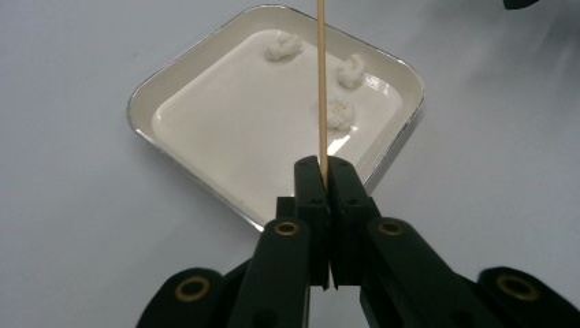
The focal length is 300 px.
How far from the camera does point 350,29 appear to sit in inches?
9.87

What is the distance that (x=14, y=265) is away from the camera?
5.97 inches

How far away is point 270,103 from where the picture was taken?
0.21 meters

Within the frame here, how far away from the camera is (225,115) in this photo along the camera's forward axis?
7.87 inches

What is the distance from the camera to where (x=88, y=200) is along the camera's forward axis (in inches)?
6.70

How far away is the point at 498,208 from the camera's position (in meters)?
0.17

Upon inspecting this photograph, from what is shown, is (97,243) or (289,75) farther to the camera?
(289,75)

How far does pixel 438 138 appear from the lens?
19.6cm

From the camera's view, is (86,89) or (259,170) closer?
(259,170)

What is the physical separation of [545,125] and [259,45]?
21.3 centimetres

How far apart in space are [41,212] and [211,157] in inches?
3.86

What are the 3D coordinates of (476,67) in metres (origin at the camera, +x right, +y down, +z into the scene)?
(0.145, -0.075, 0.229)

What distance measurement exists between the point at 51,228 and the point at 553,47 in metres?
0.38

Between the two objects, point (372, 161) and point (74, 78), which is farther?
point (74, 78)

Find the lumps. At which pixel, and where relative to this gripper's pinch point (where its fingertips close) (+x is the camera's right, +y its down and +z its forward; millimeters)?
[338, 112], offset (21, -40, 77)

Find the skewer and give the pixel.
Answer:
(320, 81)

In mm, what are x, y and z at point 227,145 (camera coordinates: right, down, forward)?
(-40, -12, 188)

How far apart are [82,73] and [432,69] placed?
0.27 meters

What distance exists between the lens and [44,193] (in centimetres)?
17.1
